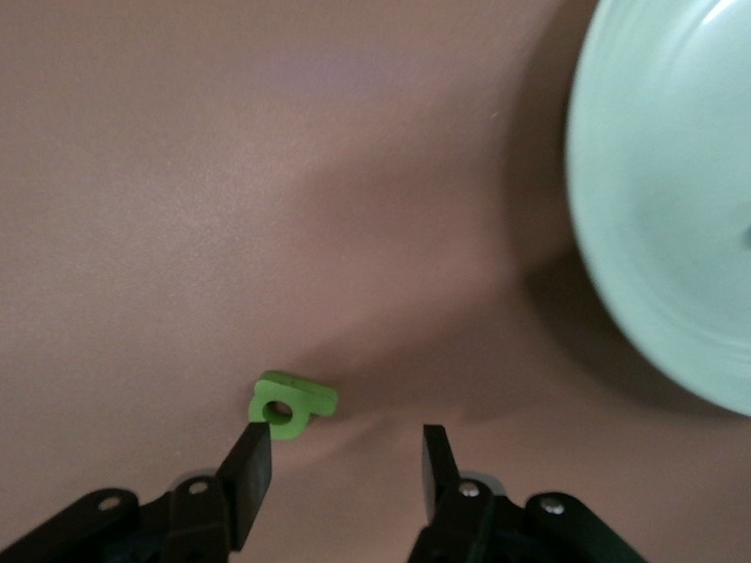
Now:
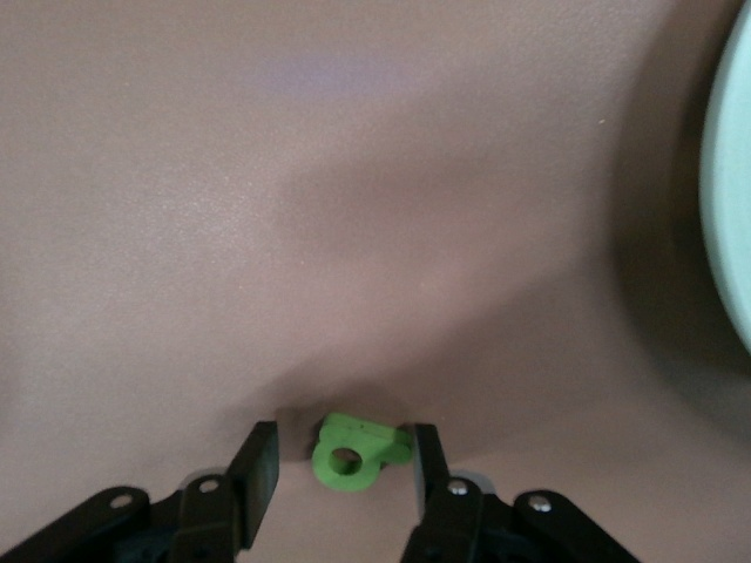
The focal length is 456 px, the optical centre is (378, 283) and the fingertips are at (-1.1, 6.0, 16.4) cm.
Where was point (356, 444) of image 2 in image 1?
[286, 398]
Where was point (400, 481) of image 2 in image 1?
[329, 432]
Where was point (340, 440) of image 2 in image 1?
[273, 394]
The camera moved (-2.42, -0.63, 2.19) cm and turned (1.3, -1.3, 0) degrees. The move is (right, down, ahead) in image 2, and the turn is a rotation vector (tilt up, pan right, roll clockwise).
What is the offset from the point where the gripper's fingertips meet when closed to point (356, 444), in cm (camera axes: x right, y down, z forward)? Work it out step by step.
In image 1: (286, 398)
Lens distortion: small
Without the rotation = (286, 398) rotated by (-1.3, 1.3, 0) degrees = (296, 409)
Parallax in x = 296 - 356 = -60 px
Pixels from centre = 296 - 378 = -82 px
Depth = (focal length × move right - pixels from centre × move ahead) / parallax = (456 × (-2.42) - (-82) × 2.19) / (-60) = (-1103.52 - (-179.58)) / (-60) = -923.94 / (-60) = 15.4 cm
Right of the camera = (x - centre x) × depth / focal length = (356 - 378) × 15.4 / 456 = -0.7 cm
Down from the camera = (y - centre y) × depth / focal length = (444 - 283) × 15.4 / 456 = 5.4 cm
From the fingertips = (right, down, depth) - fingertips = (-0.7, 5.4, 15.4) - (-1.1, 6.0, 16.4) = (0.4, -0.6, -1.0) cm
Between the fingers? yes
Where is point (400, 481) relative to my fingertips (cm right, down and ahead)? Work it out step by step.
In image 1: (329, 432)
Lens distortion: small
Without the rotation = (329, 432) rotated by (-1.3, 1.3, 0) degrees = (339, 443)
Parallax in x = 339 - 400 = -61 px
Pixels from centre = 339 - 378 = -39 px
Depth = (focal length × move right - pixels from centre × move ahead) / parallax = (456 × (-2.42) - (-39) × 2.19) / (-61) = (-1103.52 - (-85.41)) / (-61) = -1018.11 / (-61) = 16.7 cm
Right of the camera = (x - centre x) × depth / focal length = (400 - 378) × 16.7 / 456 = 0.8 cm
Down from the camera = (y - centre y) × depth / focal length = (481 - 283) × 16.7 / 456 = 7.3 cm
From the fingertips = (right, down, depth) - fingertips = (0.8, 7.3, 16.7) - (-1.1, 6.0, 16.4) = (1.9, 1.3, 0.3) cm
Between the fingers? maybe
